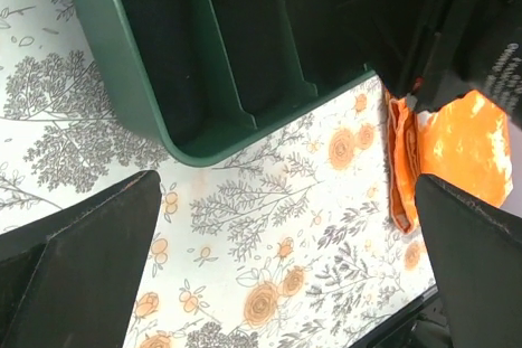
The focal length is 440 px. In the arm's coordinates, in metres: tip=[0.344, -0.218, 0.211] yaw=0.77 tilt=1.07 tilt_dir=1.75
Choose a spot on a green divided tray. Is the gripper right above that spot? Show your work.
Green divided tray: at (230, 130)
Going straight down, the gripper lands at: (81, 143)
Error right in the picture ≈ 0.069 m
Error up in the picture ≈ 0.010 m
Picture right, in the arm's axes = (cos(yaw), sin(yaw)) = (cos(0.77), sin(0.77)) = (0.718, 0.696)
Picture up, in the arm's axes = (-sin(yaw), cos(yaw)) = (-0.696, 0.718)
Move = error right * picture right + error up * picture up = 0.069 * (0.718, 0.696) + 0.010 * (-0.696, 0.718) = (0.043, 0.055) m
Target = tip + move = (0.344, -0.218) + (0.043, 0.055) = (0.387, -0.163) m
Length of the move = sqrt(0.043^2 + 0.055^2) = 0.070 m
Lined up (within 0.02 m)? 0.070 >= 0.02, so no
